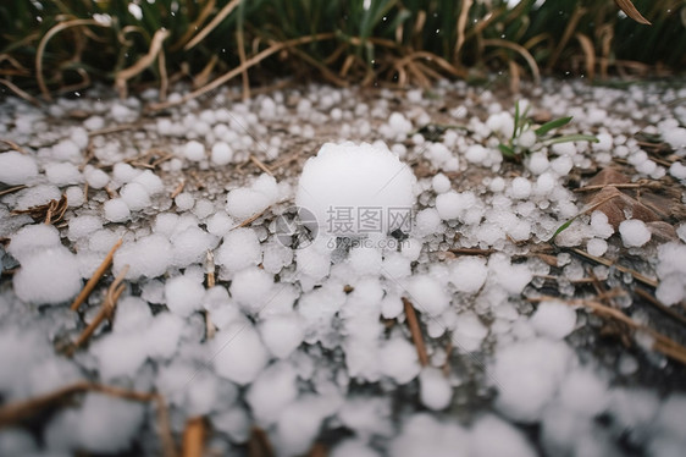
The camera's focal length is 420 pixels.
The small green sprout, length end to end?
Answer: 0.043m
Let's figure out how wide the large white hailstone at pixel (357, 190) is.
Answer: 0.039m
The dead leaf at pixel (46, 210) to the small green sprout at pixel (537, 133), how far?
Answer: 0.193m
